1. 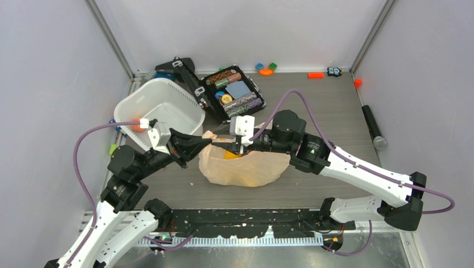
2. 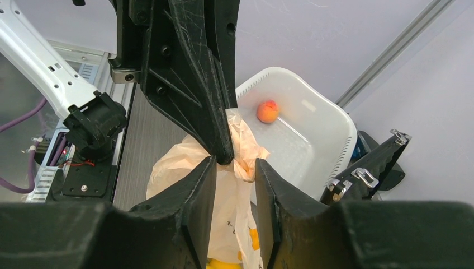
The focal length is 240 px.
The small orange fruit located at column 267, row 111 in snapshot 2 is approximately 68 mm in width.
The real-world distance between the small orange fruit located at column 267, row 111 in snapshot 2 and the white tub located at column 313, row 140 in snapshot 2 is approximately 162 mm.
